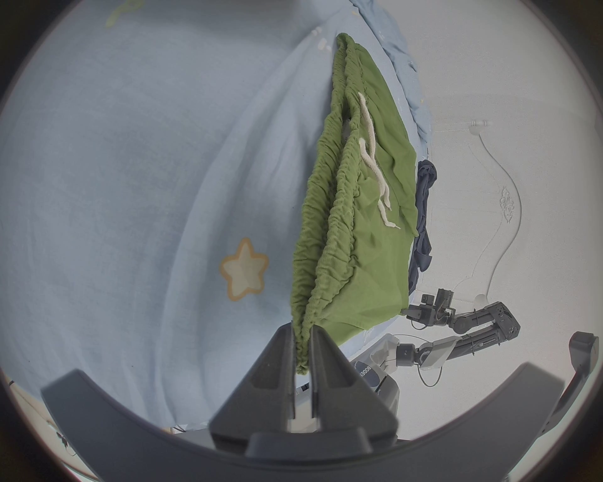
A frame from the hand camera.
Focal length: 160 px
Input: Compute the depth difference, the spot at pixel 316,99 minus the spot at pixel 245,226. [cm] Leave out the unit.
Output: 2.6
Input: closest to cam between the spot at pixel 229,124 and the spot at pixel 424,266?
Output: spot at pixel 229,124
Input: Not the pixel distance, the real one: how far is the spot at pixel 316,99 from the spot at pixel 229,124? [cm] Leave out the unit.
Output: 9.6
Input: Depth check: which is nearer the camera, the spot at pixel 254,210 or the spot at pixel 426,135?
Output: spot at pixel 254,210
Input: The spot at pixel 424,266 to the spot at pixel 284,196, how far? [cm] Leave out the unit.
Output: 74.5
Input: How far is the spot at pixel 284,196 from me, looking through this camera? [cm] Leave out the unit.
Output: 11.2
